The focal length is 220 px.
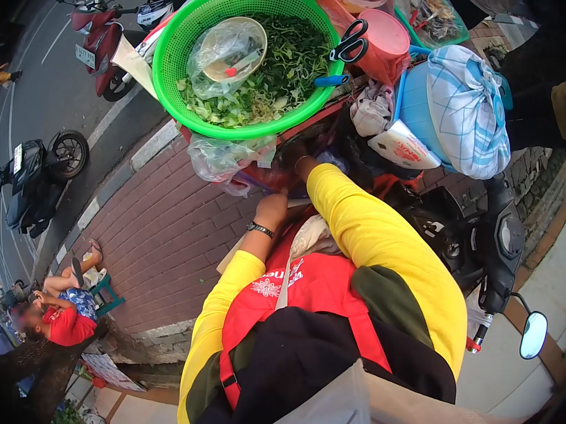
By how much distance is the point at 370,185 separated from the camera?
80.7 centimetres

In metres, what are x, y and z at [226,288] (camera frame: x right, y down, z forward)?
(-0.113, 0.153, 0.406)

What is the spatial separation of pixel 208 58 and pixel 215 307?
0.482 meters

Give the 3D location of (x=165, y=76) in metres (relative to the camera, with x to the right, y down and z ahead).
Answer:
(-0.241, -0.277, 0.333)

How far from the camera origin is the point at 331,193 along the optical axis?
40.6cm

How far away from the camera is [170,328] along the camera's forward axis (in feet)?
5.808

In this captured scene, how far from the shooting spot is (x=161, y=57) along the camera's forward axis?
29.9 cm

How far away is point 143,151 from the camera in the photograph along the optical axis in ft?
4.303

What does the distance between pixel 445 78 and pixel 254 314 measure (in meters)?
0.462

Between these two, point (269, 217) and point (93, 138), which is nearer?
point (269, 217)

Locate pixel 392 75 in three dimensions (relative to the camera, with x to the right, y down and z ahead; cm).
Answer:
(23.3, -29.0, 35.1)

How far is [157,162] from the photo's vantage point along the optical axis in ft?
4.393

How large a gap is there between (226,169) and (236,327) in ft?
0.952

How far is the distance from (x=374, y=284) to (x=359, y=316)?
0.036m

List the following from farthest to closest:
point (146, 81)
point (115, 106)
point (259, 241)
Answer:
point (115, 106) → point (259, 241) → point (146, 81)

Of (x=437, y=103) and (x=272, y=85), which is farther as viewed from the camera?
(x=272, y=85)

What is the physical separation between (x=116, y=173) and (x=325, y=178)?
1739 millimetres

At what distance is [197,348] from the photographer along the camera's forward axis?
0.268 metres

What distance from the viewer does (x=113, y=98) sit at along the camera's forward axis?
1.124 meters

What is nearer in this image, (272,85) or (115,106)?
(272,85)

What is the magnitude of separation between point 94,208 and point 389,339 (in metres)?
2.273

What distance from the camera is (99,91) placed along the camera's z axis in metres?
0.876

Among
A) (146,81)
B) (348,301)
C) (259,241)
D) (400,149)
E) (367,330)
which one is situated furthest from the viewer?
(259,241)
